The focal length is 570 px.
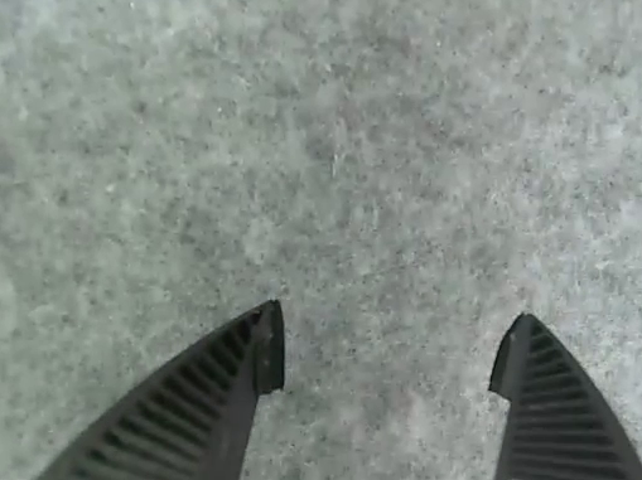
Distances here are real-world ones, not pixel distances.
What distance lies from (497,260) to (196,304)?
81 millimetres

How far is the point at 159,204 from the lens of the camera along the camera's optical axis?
129 mm

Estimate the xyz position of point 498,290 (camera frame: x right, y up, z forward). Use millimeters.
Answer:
(48, -14, 157)

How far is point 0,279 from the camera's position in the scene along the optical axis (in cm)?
11.9

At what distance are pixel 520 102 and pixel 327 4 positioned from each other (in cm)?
6.0

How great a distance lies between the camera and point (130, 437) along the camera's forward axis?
3.48 inches

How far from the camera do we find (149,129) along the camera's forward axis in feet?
0.419

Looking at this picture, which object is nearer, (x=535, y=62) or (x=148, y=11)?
(x=148, y=11)

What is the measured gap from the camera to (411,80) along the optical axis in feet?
0.485

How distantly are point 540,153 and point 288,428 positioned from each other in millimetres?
100

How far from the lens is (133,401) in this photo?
0.096 meters

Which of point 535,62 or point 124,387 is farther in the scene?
point 535,62

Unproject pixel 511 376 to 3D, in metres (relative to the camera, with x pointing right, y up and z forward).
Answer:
(0.036, -0.026, 0.111)

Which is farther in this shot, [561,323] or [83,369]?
[561,323]

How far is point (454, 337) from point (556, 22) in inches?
3.63

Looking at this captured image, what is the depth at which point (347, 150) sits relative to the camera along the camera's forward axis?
143 mm

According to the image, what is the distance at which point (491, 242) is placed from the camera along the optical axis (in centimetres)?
15.6

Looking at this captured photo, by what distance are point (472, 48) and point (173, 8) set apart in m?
0.078

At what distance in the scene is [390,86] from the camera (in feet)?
0.479

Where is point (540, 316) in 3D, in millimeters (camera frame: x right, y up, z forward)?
(61, -21, 162)

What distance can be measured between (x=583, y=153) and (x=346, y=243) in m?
0.076
